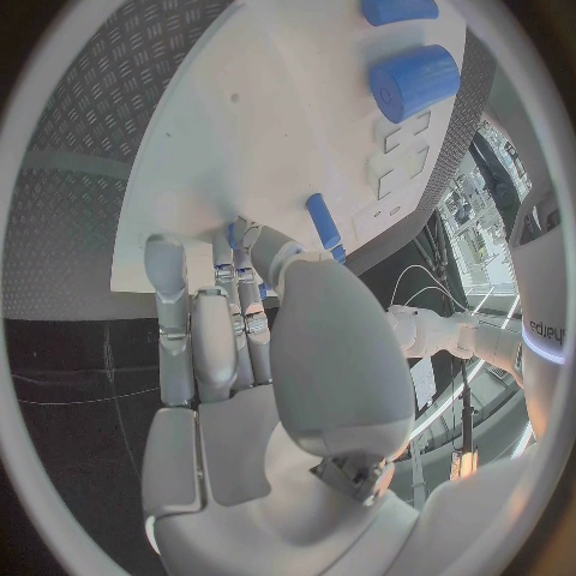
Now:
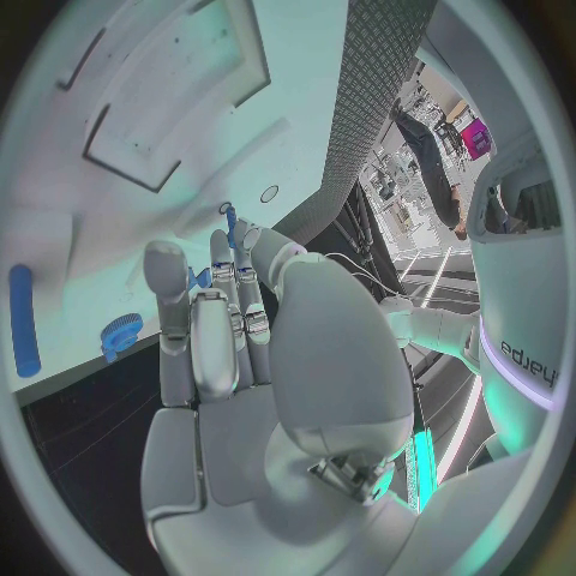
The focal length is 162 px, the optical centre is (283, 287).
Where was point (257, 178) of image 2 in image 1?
[394, 201]
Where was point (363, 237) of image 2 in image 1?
[438, 257]
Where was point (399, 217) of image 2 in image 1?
[473, 245]
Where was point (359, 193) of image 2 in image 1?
[437, 215]
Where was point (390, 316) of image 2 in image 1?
[457, 328]
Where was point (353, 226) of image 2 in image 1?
[430, 246]
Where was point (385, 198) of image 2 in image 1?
[461, 222]
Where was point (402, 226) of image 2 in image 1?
[477, 255]
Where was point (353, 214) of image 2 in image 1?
[431, 235]
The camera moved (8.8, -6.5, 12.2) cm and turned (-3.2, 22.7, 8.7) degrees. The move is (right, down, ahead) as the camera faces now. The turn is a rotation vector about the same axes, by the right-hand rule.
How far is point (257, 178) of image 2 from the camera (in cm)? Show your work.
Match in image 1: (394, 201)
Lens distortion: too large to triangulate
Estimated depth ≈ 12.9 cm
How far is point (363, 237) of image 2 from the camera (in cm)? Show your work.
Match in image 1: (438, 257)
Lens distortion: too large to triangulate
Estimated depth ≈ 67.5 cm
